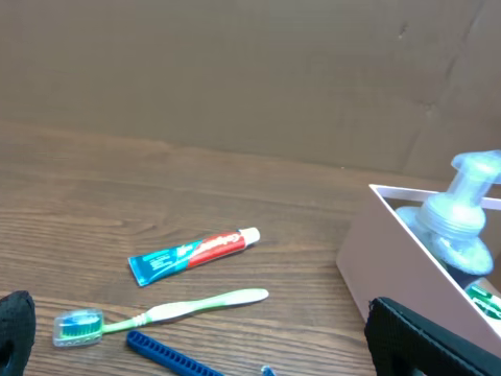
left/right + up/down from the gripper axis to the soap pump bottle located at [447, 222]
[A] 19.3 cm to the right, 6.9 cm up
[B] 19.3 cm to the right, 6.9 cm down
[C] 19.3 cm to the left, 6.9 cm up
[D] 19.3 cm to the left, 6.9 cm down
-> [B] 19.3 cm to the right, 6.9 cm down
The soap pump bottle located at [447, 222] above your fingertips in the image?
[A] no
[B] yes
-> [B] yes
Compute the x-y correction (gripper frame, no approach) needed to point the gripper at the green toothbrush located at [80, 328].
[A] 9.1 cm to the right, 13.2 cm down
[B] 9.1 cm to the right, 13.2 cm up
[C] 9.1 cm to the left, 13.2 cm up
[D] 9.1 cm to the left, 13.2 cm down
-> [D] 9.1 cm to the left, 13.2 cm down
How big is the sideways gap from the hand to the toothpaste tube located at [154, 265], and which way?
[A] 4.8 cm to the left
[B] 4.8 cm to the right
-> [A] 4.8 cm to the left
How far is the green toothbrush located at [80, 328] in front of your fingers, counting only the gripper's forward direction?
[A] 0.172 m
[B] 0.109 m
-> [B] 0.109 m
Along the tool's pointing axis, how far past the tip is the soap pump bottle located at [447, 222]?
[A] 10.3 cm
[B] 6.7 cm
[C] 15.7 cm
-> [C] 15.7 cm
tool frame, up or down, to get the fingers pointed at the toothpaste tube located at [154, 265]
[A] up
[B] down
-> [B] down
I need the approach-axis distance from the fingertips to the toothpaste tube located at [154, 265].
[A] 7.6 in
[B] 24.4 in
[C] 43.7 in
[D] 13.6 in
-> [A] 7.6 in
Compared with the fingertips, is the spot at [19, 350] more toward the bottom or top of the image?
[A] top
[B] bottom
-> [B] bottom
